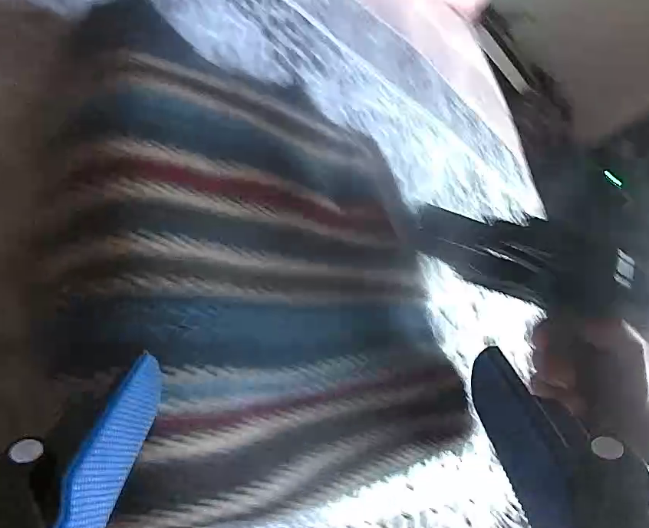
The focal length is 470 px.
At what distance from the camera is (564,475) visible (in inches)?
3.07

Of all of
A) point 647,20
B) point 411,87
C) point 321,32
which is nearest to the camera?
point 321,32

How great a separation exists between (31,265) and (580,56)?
2.665 metres

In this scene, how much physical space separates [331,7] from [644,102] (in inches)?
103.27

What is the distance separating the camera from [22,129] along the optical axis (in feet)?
0.744

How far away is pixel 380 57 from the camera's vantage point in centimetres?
65.6

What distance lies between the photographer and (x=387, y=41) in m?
0.715

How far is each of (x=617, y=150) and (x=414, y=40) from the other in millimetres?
2177

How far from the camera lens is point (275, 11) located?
485 mm

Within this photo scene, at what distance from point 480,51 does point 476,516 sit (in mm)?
1341

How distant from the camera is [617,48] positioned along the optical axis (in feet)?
6.561

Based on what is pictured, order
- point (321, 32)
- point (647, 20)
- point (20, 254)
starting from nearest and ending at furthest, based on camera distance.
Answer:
point (20, 254), point (321, 32), point (647, 20)

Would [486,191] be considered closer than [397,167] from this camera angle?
No

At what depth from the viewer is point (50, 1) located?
261 millimetres

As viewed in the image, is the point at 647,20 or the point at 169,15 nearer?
the point at 169,15

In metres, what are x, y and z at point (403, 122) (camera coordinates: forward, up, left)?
(0.620, 0.194, -0.110)

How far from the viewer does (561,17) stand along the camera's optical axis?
1.899 metres

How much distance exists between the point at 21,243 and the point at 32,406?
0.085m

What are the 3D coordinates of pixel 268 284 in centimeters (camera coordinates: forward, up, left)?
(23.0, -1.0, 2.7)

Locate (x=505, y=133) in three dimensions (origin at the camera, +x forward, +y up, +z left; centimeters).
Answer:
(110.3, 32.5, -46.7)

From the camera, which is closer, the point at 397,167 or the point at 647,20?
the point at 397,167

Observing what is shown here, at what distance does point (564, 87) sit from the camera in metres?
2.261

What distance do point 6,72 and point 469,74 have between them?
1056mm
